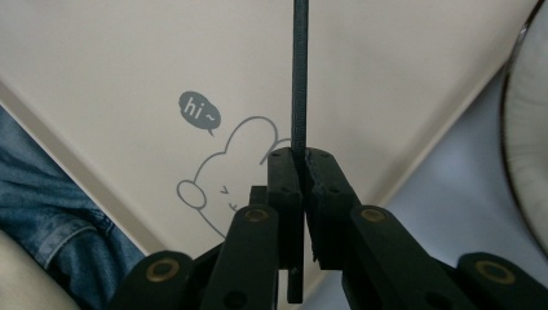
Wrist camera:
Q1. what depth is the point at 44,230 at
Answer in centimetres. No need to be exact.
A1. About 26 cm.

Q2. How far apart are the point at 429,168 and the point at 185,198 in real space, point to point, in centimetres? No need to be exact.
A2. About 14 cm.

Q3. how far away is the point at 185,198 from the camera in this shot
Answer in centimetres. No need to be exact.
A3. About 17 cm.

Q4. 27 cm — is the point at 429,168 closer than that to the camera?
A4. Yes.

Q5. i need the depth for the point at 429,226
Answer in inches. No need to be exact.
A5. About 5 in.

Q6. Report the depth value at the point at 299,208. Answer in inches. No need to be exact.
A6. About 3 in.

